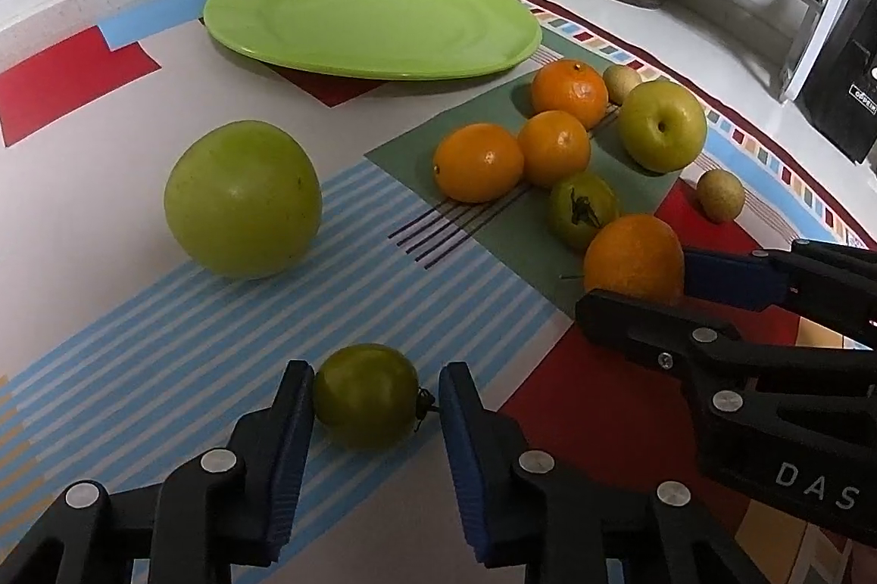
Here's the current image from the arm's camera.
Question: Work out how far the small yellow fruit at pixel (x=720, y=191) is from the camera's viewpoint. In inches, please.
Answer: 7.2 inches

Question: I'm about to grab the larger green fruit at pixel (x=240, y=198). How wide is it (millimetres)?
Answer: 47 millimetres

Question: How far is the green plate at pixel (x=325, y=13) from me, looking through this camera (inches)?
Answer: 11.1 inches

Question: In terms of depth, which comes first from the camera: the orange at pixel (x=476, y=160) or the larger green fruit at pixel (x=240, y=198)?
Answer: the larger green fruit

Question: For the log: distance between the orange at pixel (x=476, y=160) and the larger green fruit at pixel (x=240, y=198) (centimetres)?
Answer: 8.8 centimetres

